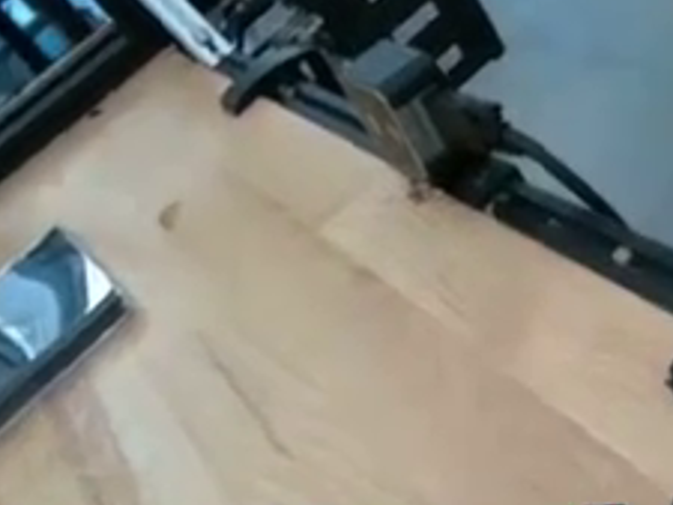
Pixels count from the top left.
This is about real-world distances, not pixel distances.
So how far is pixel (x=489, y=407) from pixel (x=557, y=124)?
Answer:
approx. 1748 millimeters
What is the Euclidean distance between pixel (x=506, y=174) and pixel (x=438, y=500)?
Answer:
approx. 146 millimeters
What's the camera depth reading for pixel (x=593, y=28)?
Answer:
approx. 2189 millimeters
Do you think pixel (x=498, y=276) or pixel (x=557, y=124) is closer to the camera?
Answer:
pixel (x=498, y=276)
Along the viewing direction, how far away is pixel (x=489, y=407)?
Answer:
approx. 294 millimeters
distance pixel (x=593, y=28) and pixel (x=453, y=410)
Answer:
approx. 2042 millimeters
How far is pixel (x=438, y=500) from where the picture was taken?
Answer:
approx. 278 millimeters
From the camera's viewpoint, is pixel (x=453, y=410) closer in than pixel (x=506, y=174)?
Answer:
yes
